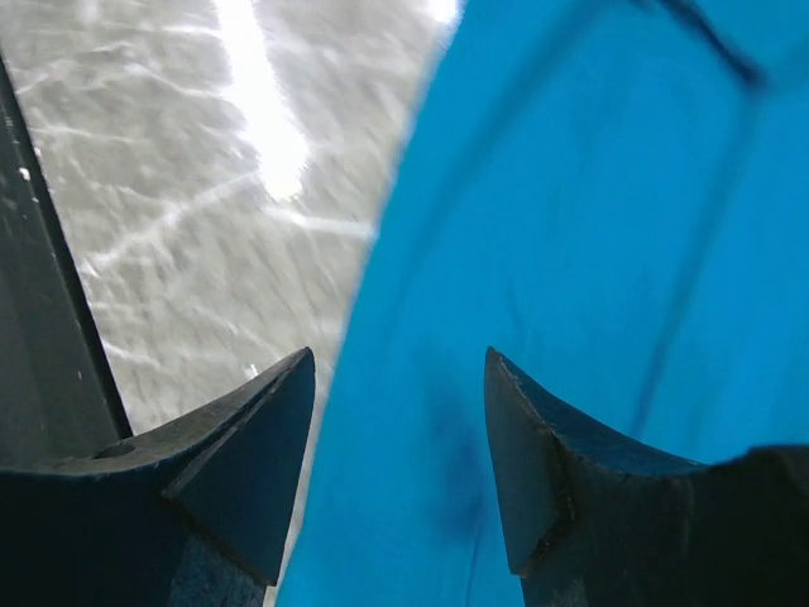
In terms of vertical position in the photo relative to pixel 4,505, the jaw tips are further up.
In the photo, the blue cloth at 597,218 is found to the right of the gripper.
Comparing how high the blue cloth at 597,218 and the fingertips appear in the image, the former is higher.
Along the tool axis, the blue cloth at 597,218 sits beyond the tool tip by 103 mm.
